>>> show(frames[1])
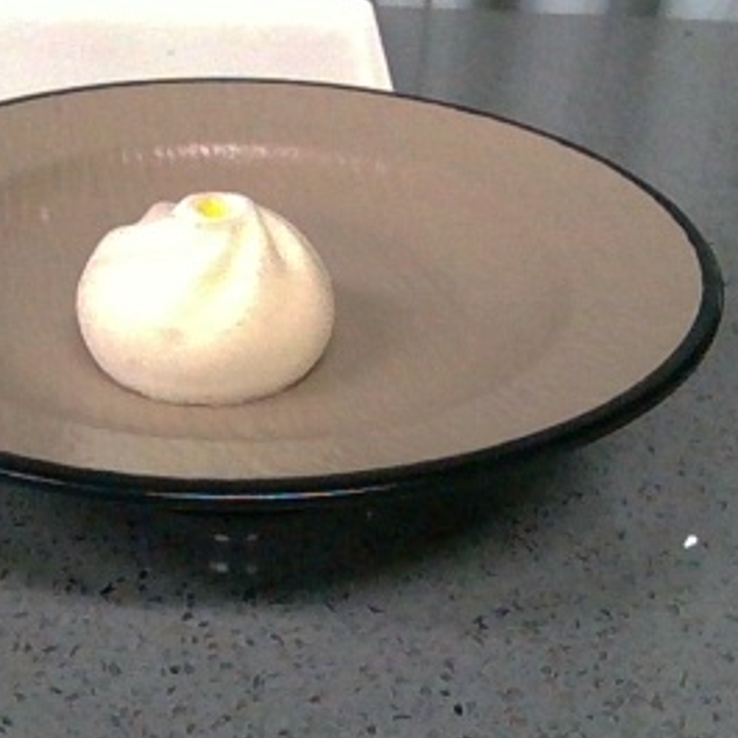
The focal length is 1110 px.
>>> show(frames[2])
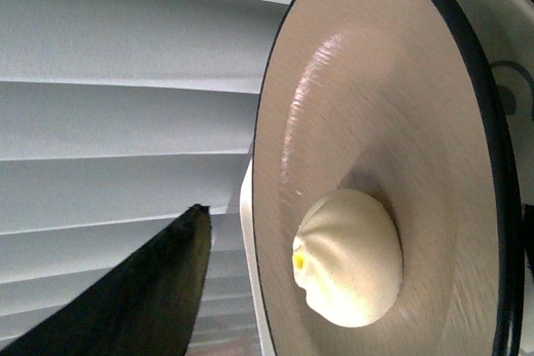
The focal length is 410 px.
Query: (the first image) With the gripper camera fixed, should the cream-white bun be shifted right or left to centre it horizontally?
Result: right
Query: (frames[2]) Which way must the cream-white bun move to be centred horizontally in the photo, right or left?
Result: left
